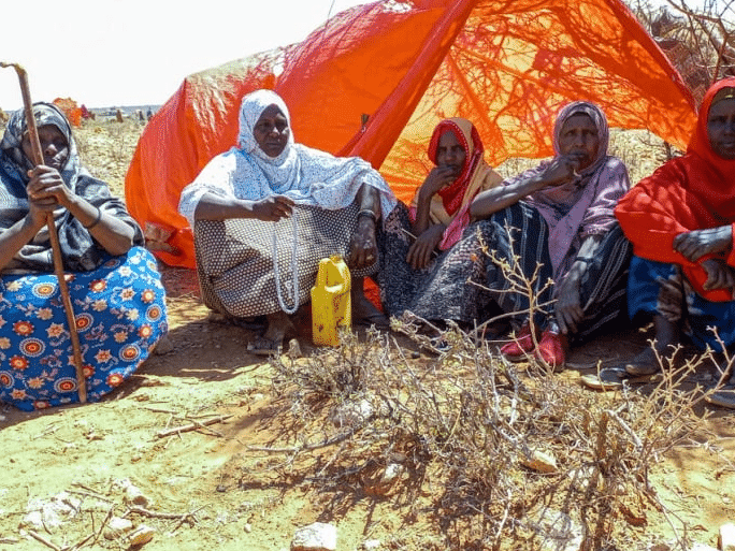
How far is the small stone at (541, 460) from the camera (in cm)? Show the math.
Opposite edges: (526, 456), (558, 469)
True size ≈ 10.1 cm
Apparent size = √((558 − 526)² + (469 − 456)²) = 35 px
Focal length ≈ 740 px
Depth = focal length × true size / apparent size = 740 × 10.1 / 35 = 213.5 cm
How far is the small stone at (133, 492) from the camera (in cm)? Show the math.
Opposite edges: (116, 478), (145, 507)
True size ≈ 12.3 cm
Apparent size = √((145 − 116)² + (507 − 478)²) = 41 px
Depth = focal length × true size / apparent size = 740 × 12.3 / 41 = 222.0 cm
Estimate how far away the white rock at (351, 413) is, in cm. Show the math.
Opposite edges: (330, 416), (373, 409)
True size ≈ 14.5 cm
Apparent size = √((373 − 330)² + (416 − 409)²) = 44 px
Depth = focal length × true size / apparent size = 740 × 14.5 / 44 = 243.9 cm
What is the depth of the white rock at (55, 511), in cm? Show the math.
Opposite edges: (22, 520), (80, 504)
True size ≈ 18.1 cm
Apparent size = √((80 − 22)² + (520 − 504)²) = 60 px
Depth = focal length × true size / apparent size = 740 × 18.1 / 60 = 223.2 cm
